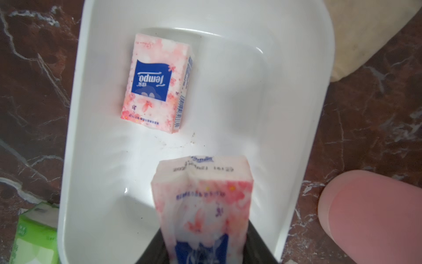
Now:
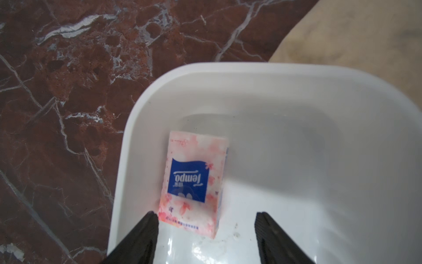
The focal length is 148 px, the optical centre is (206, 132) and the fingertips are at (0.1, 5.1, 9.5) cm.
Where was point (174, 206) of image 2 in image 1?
[137, 104]
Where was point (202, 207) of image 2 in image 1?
[163, 105]
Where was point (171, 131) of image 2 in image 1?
[136, 34]
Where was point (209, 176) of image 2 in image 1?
[171, 78]
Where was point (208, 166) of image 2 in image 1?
[171, 69]
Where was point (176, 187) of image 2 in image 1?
[139, 87]
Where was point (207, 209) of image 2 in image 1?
[167, 107]
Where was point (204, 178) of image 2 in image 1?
[166, 80]
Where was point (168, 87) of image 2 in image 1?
out of view
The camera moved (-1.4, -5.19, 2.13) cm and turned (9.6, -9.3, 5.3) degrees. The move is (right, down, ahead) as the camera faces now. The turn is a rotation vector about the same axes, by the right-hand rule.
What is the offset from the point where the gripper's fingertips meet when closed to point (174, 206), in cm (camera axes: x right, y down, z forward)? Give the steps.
Match in image 1: (137, 104)
Lens distortion: small, but non-square pixels can throw off triangulation
Depth by eye ≈ 12.1 cm
Right of the camera ≈ -2.6 cm
Down from the camera ≈ 5.6 cm
Offset = (right, down, depth) - fingertips = (-2.6, 5.6, 12.1) - (0.1, 5.1, 9.5) = (-2.7, 0.5, 2.6) cm
Would the fingertips close on that exact spot? no
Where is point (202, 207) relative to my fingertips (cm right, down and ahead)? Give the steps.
Match in image 1: (163, 105)
Lens distortion: small, but non-square pixels can throw off triangulation
Depth by eye ≈ 11.7 cm
Right of the camera ≈ -0.3 cm
Down from the camera ≈ 5.5 cm
Offset = (right, down, depth) - fingertips = (-0.3, 5.5, 11.7) - (0.1, 5.1, 9.5) = (-0.4, 0.4, 2.2) cm
Would the fingertips close on that exact spot? no
